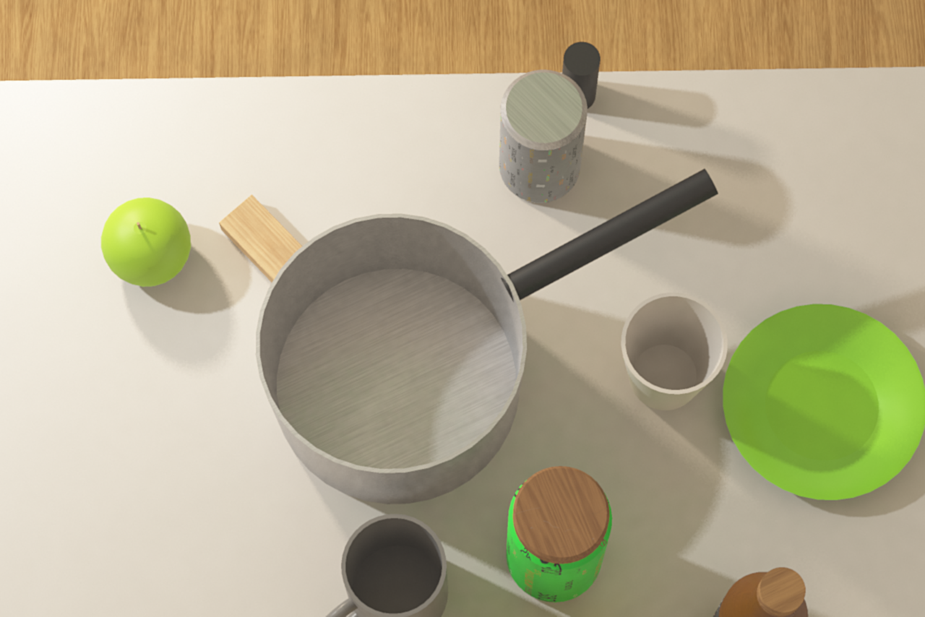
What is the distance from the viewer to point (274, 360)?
1.70 m

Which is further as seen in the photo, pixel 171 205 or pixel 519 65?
pixel 519 65

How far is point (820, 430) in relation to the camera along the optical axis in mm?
1706

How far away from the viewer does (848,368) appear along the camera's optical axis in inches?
67.78

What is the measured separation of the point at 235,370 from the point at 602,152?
1.132ft

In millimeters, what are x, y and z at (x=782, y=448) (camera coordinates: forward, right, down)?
(1701, 248, 108)

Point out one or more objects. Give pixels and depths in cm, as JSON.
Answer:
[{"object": "cylinder", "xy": [583, 68], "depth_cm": 172.7}, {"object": "plate", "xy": [824, 402], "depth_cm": 171.4}]

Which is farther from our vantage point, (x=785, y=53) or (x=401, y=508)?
(x=785, y=53)

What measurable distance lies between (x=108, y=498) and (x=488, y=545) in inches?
11.66

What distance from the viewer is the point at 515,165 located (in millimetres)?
1707

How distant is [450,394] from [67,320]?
310mm

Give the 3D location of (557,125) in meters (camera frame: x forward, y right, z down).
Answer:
(1.659, 0.072, -0.138)

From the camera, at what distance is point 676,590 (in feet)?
5.49

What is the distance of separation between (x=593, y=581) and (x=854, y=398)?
0.25m

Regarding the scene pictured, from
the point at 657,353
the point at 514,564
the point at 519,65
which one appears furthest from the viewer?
the point at 519,65

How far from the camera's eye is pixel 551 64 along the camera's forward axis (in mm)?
2509

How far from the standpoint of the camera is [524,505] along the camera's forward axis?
1537 millimetres

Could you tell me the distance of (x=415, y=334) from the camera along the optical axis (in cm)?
173.2
